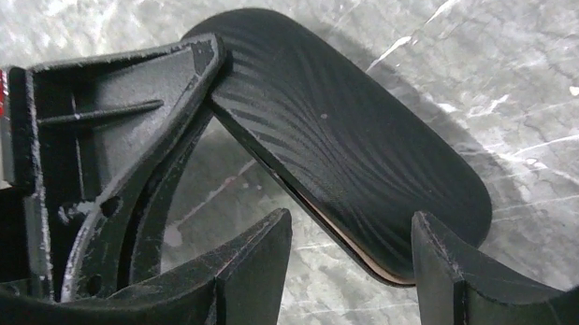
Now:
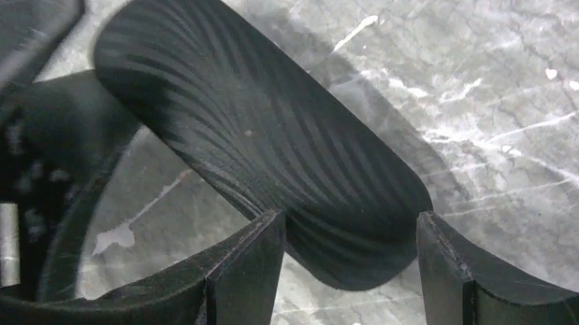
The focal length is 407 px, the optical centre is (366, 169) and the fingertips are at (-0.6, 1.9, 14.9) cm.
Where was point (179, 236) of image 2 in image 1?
[222, 238]
